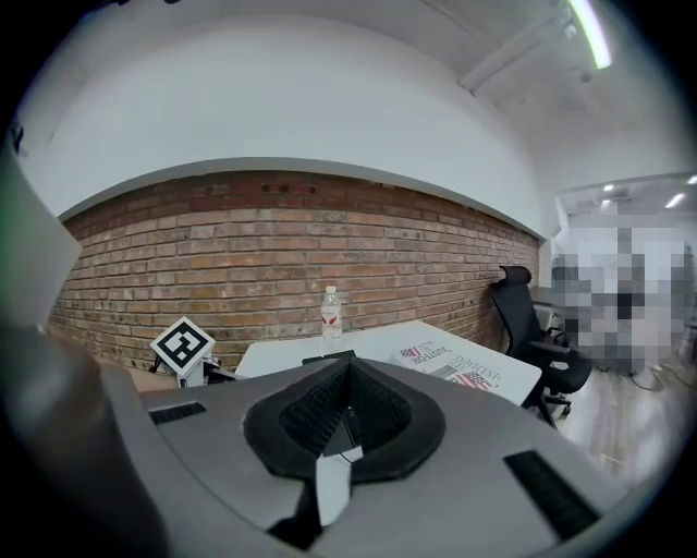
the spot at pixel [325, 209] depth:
67 cm
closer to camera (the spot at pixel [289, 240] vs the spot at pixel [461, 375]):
The spot at pixel [461, 375]
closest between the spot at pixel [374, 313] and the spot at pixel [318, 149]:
The spot at pixel [318, 149]
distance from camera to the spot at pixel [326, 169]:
58 cm
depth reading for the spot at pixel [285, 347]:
58 cm
